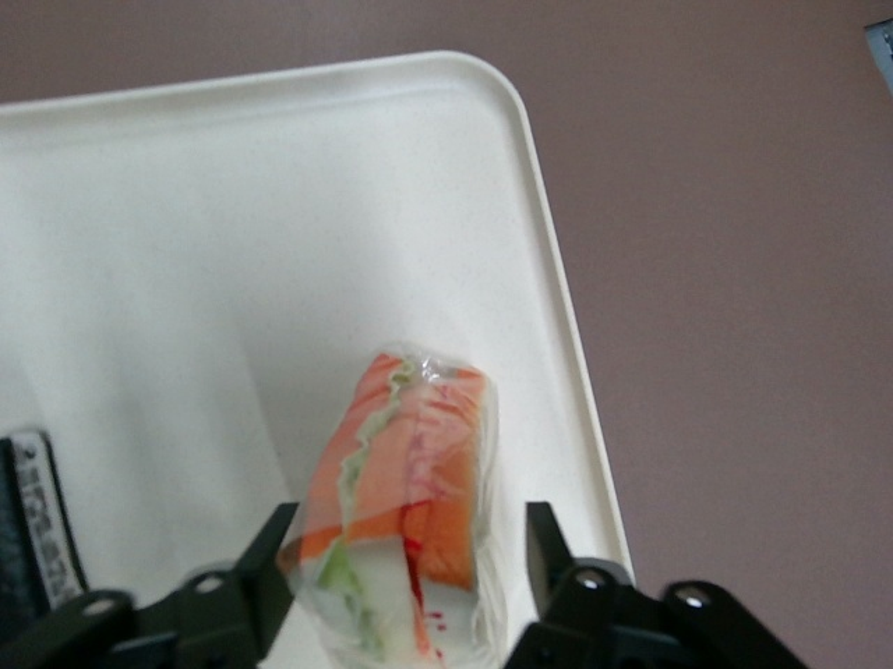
The tray at x=211, y=211, left of the hand or right of it? Tell me briefly.
=> Left!
How far should the fingers shift up or down, in the wrist frame, to be in line with the tray at x=211, y=211? Tell me briefly.
=> Roughly 9.5 cm up.
How far forward along the gripper's axis does the tray at x=211, y=211 sit relative to the gripper's fingertips? Tell me briefly.
=> Something like 7.4 cm.
